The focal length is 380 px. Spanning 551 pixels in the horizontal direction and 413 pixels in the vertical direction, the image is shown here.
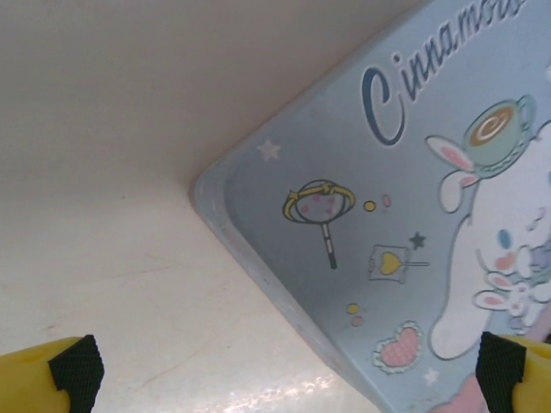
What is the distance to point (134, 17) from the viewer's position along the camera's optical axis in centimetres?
15.9

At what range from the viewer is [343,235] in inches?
4.31

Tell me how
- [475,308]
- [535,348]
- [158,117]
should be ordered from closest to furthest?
[535,348], [475,308], [158,117]

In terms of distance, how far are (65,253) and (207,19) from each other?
11.7cm

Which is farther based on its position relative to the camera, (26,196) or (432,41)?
(26,196)

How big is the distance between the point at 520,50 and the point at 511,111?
22 mm

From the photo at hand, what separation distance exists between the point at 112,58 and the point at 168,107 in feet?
0.093

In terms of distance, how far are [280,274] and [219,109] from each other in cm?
9.7

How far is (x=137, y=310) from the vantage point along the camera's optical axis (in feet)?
0.527

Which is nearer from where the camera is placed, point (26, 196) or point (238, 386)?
point (26, 196)

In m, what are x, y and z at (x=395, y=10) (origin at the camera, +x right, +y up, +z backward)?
(0.065, 0.107, -0.206)

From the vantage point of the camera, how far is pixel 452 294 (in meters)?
0.126

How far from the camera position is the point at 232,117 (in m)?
0.175

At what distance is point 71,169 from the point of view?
151 millimetres

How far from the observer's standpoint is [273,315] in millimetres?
183

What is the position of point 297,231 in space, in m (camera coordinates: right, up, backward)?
(0.006, -0.007, -0.104)

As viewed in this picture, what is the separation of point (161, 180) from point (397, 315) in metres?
0.109

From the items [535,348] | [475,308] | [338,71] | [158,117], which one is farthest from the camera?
[158,117]

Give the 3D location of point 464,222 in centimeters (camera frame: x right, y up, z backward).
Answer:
(6.3, -0.6, -12.6)

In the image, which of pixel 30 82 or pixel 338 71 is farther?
pixel 30 82

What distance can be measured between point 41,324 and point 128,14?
13.0cm

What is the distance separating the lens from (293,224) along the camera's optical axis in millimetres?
104

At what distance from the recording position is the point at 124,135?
158mm
